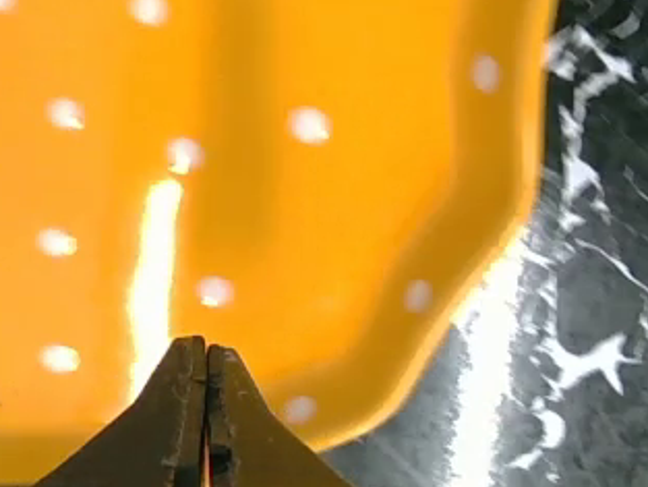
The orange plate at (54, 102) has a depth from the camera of 168 millimeters.
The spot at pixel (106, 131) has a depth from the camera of 170 millimeters.
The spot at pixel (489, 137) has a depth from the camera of 165 millimeters.
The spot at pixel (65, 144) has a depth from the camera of 170 millimeters.
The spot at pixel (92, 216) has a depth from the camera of 174 millimeters.
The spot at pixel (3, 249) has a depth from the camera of 175 millimeters.
